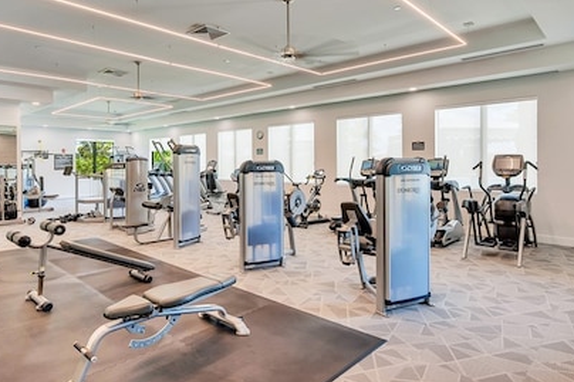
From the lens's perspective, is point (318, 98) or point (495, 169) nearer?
point (495, 169)

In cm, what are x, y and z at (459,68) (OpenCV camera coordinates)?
(317, -230, 740)

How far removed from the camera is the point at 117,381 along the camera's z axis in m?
2.60

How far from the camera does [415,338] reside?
133 inches

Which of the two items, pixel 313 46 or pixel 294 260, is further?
pixel 313 46

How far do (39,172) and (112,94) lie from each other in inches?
308

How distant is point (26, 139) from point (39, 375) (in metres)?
16.6

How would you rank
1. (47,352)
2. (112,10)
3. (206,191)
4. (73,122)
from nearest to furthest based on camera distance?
1. (47,352)
2. (112,10)
3. (206,191)
4. (73,122)

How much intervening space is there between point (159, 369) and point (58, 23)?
5.17m

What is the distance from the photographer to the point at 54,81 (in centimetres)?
881

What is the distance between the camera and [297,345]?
10.5 ft

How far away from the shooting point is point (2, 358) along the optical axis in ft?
9.27

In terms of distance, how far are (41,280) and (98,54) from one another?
4689 millimetres

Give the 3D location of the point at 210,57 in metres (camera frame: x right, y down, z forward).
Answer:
(-1.53, -2.67, 7.44)

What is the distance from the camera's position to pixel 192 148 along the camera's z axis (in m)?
6.66

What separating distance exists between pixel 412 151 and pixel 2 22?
26.1 feet

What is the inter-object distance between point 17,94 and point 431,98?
32.6 feet

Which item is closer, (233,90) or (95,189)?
(233,90)

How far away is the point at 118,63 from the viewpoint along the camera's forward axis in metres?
7.57

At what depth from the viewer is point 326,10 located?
17.7ft

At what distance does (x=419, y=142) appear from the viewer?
870 cm

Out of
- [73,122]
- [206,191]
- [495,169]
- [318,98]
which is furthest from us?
[73,122]

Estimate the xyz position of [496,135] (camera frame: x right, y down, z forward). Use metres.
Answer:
(4.00, -1.11, 7.85)
